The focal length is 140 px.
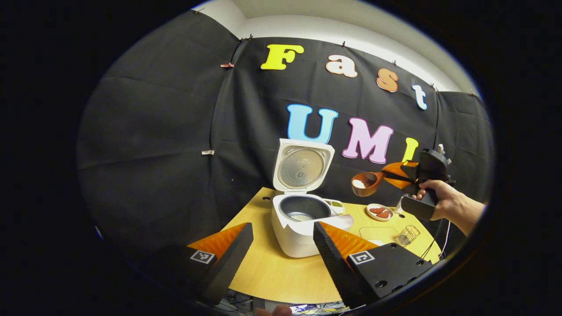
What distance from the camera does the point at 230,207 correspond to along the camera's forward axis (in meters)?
1.054

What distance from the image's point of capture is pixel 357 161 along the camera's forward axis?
868 mm

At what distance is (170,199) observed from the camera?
590 millimetres

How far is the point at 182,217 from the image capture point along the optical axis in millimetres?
681

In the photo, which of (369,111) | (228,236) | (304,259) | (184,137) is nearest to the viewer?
(228,236)

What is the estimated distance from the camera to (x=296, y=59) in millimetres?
736

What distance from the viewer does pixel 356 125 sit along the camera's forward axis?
810 millimetres

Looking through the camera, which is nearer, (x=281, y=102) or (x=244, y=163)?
(x=281, y=102)

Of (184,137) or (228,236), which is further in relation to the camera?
(184,137)

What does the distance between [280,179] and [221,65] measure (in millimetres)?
979

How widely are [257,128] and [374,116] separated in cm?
81.0

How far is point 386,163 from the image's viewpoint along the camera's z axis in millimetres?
833

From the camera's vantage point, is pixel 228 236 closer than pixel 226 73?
Yes

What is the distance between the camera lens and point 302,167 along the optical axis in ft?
1.895

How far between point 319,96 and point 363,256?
94.4cm

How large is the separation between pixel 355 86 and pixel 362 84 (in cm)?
6.3

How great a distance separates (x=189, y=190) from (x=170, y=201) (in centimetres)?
17.8

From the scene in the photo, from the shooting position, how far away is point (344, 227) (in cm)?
35.2

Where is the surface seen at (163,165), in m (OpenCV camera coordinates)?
(-0.621, 0.022, 0.540)

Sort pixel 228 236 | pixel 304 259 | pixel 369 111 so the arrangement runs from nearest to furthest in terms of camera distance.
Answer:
1. pixel 228 236
2. pixel 304 259
3. pixel 369 111

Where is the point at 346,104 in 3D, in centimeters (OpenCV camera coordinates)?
(42.2, -42.8, 79.3)

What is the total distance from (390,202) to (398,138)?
0.607 meters

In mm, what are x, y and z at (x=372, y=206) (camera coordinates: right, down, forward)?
(621, 357, 778)
